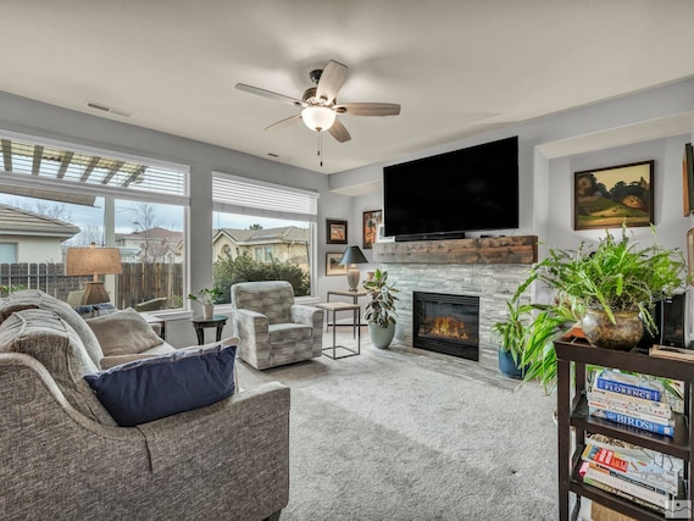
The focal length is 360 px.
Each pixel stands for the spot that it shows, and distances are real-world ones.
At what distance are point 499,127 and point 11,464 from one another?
4238 mm

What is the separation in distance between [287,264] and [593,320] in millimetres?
4596

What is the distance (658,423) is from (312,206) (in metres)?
4.99

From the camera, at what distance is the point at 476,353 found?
4047 mm

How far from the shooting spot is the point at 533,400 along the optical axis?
9.41 feet

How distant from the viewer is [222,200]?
4.60 metres

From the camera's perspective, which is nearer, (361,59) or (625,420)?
(625,420)

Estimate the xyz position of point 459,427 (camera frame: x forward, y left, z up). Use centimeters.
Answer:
(245, -77, -115)

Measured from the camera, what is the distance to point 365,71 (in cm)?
263

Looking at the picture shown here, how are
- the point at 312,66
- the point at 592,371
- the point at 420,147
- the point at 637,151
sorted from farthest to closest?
the point at 420,147 → the point at 637,151 → the point at 312,66 → the point at 592,371

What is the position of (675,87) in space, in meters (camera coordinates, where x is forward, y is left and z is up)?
(2.84, -2.63, 1.39)

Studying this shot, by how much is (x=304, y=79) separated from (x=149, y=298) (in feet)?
9.55

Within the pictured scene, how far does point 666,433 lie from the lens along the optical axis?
1.14 m

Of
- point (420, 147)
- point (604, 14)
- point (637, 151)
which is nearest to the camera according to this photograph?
point (604, 14)

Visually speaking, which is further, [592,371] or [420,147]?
[420,147]

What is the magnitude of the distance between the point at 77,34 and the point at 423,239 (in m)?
3.65

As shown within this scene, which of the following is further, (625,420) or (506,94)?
(506,94)

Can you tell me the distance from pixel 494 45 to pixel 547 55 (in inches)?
16.2

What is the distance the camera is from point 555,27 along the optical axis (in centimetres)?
213

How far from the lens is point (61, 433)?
1024 millimetres

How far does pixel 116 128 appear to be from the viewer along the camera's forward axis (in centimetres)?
371

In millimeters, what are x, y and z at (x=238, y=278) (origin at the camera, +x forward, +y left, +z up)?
(4894, 1488, -251)

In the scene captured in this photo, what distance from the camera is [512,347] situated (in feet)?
10.7
